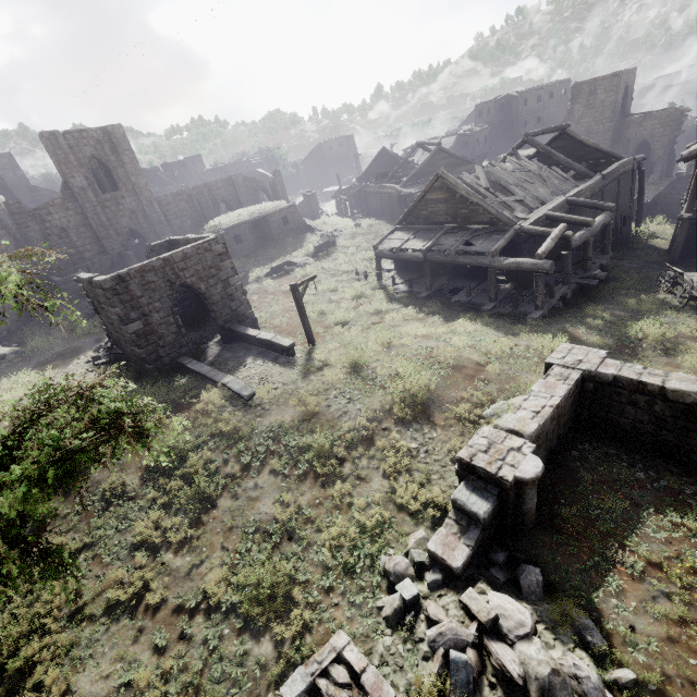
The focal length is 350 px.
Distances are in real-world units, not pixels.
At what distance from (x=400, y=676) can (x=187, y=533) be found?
6.14m

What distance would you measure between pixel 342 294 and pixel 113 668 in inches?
796

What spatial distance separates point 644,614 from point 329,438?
8261mm

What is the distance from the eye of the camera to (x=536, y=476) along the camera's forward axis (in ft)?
24.2

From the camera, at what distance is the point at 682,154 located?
66.4 ft

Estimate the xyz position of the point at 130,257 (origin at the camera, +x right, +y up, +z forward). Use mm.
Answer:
(-18405, 7665, 29375)

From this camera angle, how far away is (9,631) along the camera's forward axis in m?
7.45

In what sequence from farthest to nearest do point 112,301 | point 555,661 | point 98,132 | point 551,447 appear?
1. point 98,132
2. point 112,301
3. point 551,447
4. point 555,661

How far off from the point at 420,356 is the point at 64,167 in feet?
107

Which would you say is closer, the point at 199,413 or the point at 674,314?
the point at 199,413

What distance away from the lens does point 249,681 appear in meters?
6.37

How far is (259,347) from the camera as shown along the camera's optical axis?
57.8 feet

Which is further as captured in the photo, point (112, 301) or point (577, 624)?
point (112, 301)

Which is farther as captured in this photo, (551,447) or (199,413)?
(199,413)

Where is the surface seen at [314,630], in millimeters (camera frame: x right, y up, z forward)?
(-681, -5592, 6922)

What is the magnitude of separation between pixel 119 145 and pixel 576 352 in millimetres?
37638

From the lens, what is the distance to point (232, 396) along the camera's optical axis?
13.5 meters

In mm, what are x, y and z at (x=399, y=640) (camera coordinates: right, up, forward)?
(972, -5611, 6688)

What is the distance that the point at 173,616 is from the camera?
762 centimetres

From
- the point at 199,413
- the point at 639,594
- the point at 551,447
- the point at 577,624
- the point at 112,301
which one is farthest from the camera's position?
the point at 112,301

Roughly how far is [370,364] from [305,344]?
4.64m

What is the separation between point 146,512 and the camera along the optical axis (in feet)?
32.8

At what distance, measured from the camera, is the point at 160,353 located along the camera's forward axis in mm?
16391
